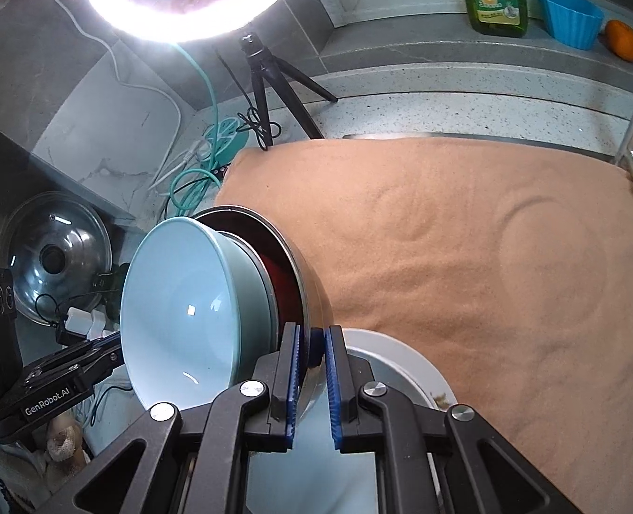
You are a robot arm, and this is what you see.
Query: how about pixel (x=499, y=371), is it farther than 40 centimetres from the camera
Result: no
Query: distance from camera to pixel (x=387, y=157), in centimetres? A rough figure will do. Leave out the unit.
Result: 31
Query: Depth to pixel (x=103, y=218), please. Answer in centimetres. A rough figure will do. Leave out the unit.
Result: 56
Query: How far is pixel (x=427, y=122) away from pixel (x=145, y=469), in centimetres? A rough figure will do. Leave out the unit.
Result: 43
